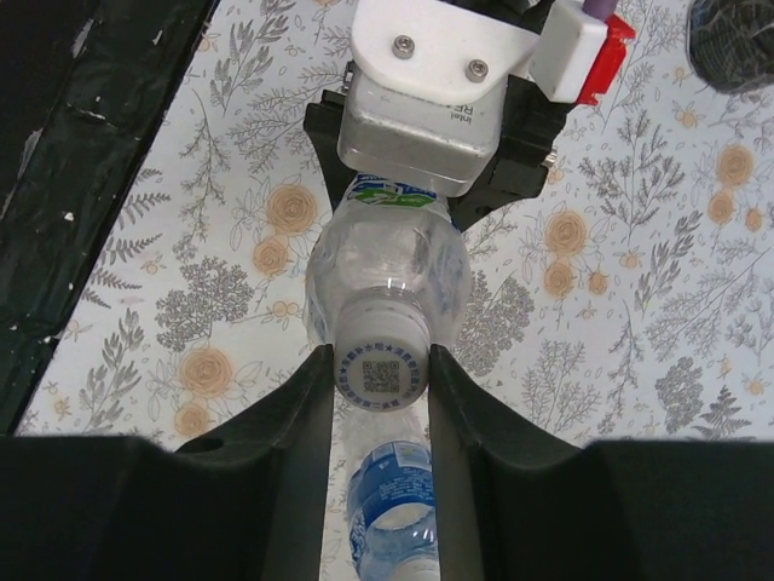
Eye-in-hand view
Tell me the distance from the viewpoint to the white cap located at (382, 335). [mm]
I'd estimate 135 millimeters.

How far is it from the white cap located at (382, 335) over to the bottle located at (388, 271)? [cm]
Approximately 3.1 centimeters.

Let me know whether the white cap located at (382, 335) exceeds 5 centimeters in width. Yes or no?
no

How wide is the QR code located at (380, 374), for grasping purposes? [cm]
1.0 centimeters, roughly.

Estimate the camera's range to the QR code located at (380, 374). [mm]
It's roughly 140 millimeters from the lens.

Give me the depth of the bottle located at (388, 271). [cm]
Somewhere near 15.9 centimeters.

